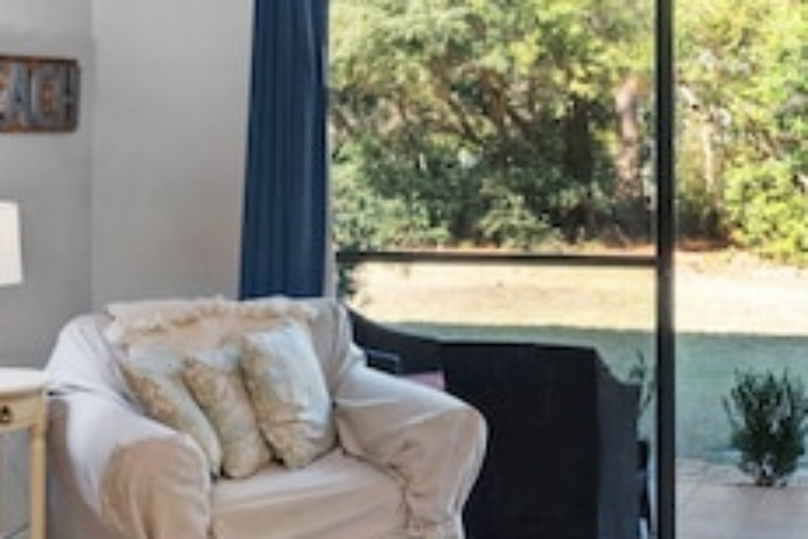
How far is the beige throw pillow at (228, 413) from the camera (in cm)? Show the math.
Opposite edges: (205, 349), (247, 477)
Physical span: about 36.0 cm
Span in pixels = sqrt((247 - 205)^2 + (477 - 349)^2) = 135 px
Focal length: about 1760 px
Distance from the camera = focal length * physical span / span in pixels = 1760 * 36.0 / 135 = 469.3 cm
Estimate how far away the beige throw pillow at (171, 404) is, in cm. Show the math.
Opposite edges: (149, 347), (212, 477)
Physical span: about 37.7 cm
Span in pixels = sqrt((212 - 149)^2 + (477 - 347)^2) = 144 px
Distance from the camera = focal length * physical span / span in pixels = 1760 * 37.7 / 144 = 460.8 cm
